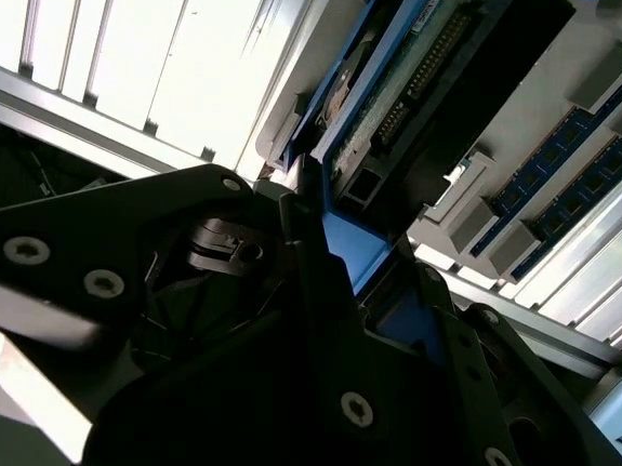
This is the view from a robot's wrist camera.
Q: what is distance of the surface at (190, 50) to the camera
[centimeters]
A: Approx. 25.0cm
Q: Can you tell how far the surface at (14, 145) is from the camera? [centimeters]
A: Approx. 113.8cm
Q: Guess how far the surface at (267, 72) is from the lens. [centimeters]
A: Approx. 25.6cm
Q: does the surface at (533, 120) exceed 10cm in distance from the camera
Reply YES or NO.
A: YES
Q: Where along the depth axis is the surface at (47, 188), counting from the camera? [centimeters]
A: Approx. 119.6cm
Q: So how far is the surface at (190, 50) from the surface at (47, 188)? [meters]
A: Approx. 1.165m
